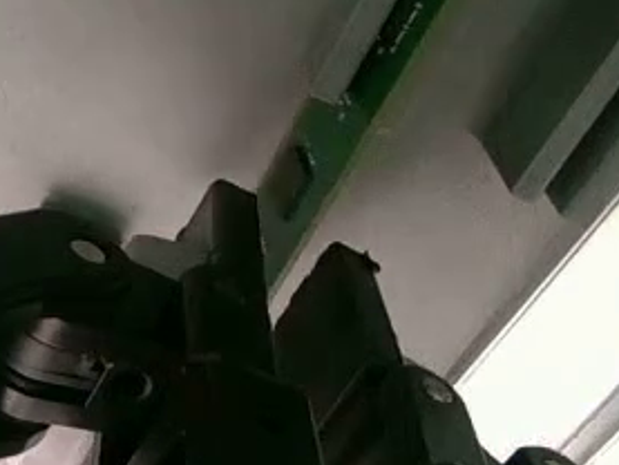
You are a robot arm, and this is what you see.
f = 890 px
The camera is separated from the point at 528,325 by 0.19 meters.
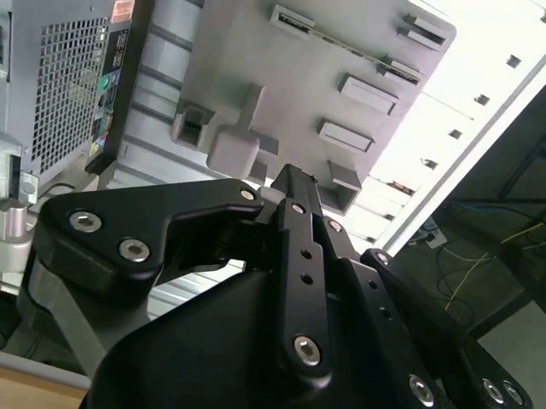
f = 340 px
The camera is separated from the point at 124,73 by 0.32 meters.
